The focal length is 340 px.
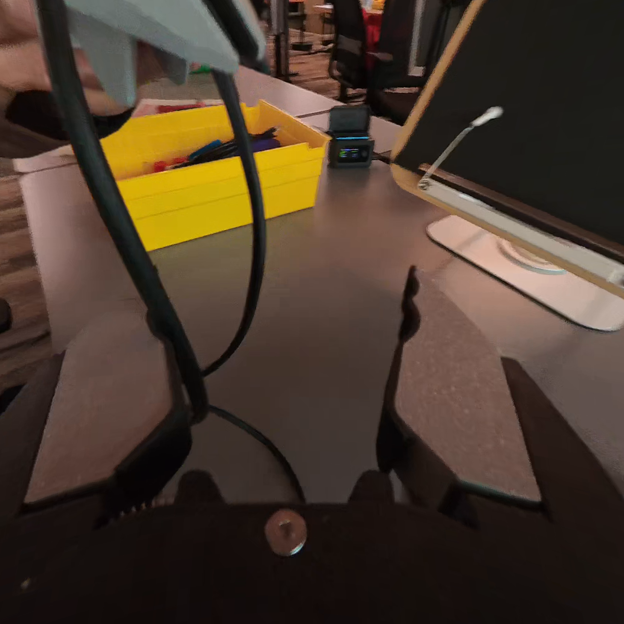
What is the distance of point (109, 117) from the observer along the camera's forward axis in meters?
0.189

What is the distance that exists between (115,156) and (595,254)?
59.6 centimetres

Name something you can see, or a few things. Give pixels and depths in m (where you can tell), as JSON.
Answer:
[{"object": "cable", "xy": [96, 173]}, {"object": "yellow plastic bin", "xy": [220, 195], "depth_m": 0.417}, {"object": "bench", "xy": [317, 261], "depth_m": 0.428}]

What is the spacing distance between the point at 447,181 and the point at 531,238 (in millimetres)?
107

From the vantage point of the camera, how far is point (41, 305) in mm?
1335

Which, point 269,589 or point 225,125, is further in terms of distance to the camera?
point 225,125

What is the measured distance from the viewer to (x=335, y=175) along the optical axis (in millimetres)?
600

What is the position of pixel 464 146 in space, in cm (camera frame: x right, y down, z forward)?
(15.7, -17.7, 36.9)

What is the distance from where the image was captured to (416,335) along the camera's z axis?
9.7 cm

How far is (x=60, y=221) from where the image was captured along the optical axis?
0.460m

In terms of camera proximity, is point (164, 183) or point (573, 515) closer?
point (573, 515)

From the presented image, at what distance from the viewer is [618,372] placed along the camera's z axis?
1.108 feet

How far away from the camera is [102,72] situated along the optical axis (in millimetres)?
124

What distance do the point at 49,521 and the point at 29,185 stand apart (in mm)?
692

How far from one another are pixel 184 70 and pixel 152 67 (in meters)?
0.028

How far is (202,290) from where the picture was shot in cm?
38.2

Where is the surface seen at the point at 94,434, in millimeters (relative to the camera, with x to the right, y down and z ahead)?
(-43, 24, 65)

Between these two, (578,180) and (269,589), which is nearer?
(269,589)
